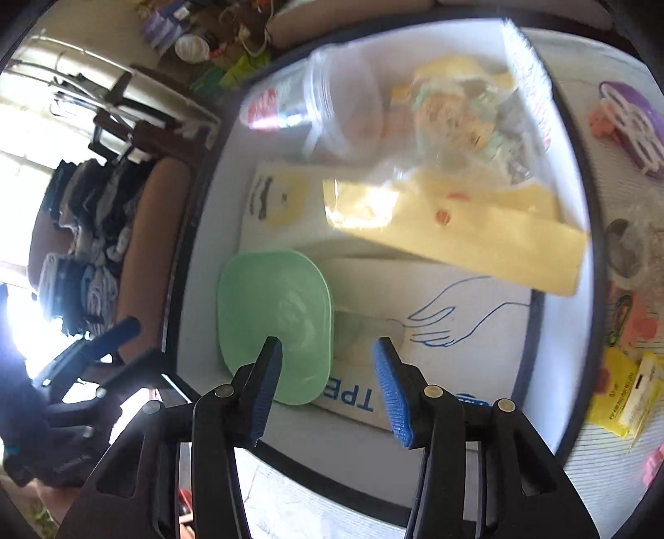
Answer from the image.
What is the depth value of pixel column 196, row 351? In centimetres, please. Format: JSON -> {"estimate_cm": 25.0}
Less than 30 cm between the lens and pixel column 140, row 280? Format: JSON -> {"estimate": false}
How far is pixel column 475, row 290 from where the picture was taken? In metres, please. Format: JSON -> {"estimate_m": 0.154}
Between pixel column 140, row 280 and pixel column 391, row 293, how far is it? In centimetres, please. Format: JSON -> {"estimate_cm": 81.3}
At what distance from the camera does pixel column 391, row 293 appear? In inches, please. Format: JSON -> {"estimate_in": 7.4}
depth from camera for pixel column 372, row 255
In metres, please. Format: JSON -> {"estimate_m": 0.202}
